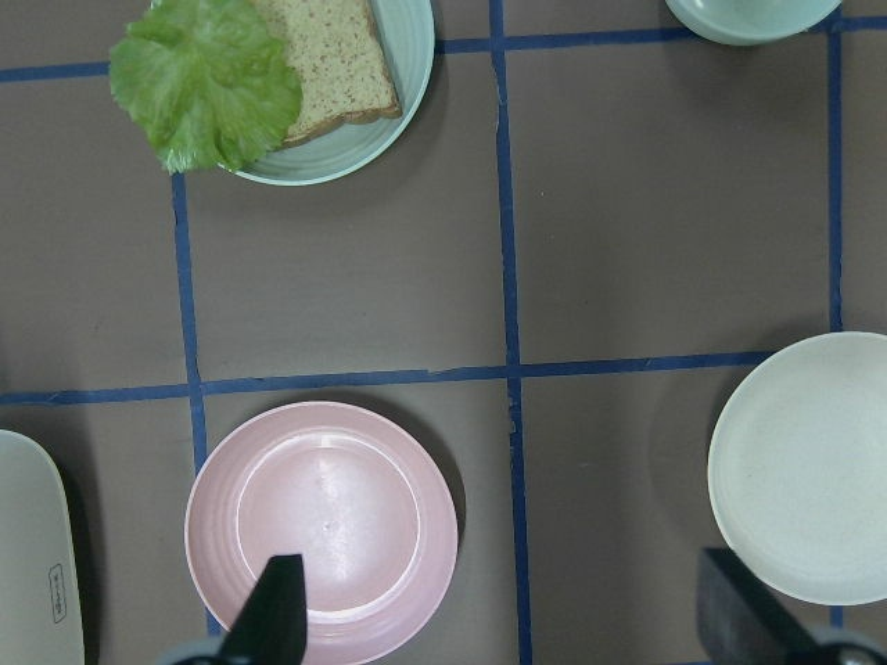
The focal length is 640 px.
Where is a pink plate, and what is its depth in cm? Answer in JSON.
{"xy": [320, 527], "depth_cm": 49.9}
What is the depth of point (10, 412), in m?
0.498
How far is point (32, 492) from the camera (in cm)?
46.2
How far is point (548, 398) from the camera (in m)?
0.492
